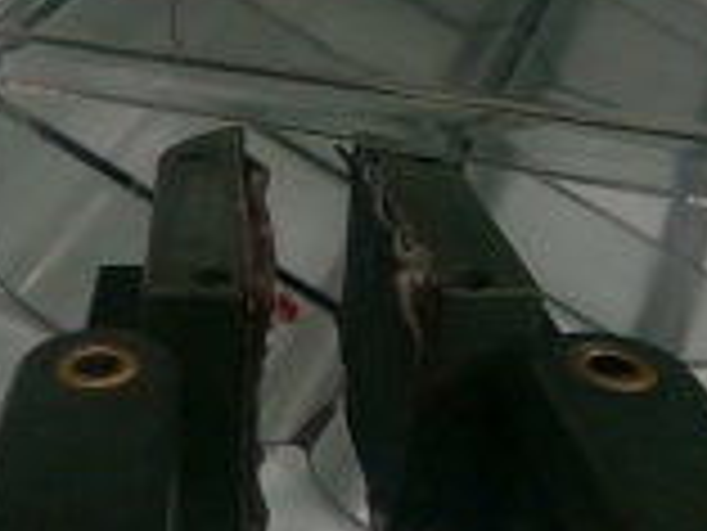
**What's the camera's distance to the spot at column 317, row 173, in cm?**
Around 18.4 cm

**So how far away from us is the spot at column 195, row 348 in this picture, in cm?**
Around 7.7 cm

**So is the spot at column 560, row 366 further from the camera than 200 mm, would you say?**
No

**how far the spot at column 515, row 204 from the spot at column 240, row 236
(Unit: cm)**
Around 11.8 cm

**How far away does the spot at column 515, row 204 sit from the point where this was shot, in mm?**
Around 195 mm

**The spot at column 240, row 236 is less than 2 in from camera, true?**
No

